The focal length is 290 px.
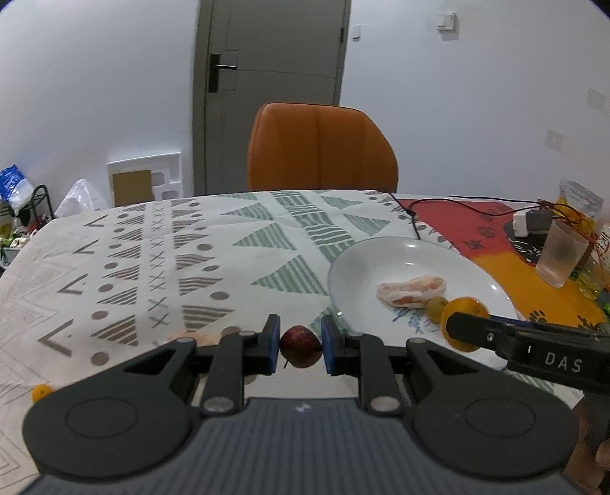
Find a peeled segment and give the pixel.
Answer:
[194, 336]

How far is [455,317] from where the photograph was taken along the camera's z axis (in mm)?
164

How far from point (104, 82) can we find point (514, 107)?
1.859 m

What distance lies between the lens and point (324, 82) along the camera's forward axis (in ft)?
4.933

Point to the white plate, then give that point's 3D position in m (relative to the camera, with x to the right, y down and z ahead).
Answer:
(343, 262), at (0.041, 0.008, 0.286)

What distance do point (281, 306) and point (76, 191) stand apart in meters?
1.529

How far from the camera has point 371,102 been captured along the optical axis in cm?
131.3

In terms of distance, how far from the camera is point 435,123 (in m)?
0.959

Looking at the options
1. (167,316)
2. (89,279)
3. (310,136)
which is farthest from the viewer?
(310,136)

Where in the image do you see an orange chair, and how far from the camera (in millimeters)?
(322,149), 789 millimeters

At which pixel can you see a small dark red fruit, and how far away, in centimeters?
(300, 344), 12.9 centimeters

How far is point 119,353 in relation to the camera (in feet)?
0.649

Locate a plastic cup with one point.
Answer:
(561, 255)

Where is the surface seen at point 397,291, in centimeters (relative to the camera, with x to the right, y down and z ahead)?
(9.7, 3.8, 27.9)

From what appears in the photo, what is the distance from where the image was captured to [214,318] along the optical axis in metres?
0.246

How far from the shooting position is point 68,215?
1.138 meters

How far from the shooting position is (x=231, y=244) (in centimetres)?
35.2

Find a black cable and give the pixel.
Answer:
(410,211)

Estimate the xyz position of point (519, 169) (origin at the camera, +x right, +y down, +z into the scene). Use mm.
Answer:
(671, -263, 659)

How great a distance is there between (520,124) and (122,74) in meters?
1.800

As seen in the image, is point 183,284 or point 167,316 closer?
point 167,316

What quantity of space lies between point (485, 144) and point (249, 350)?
101.1cm

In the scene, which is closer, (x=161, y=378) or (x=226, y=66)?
(x=161, y=378)
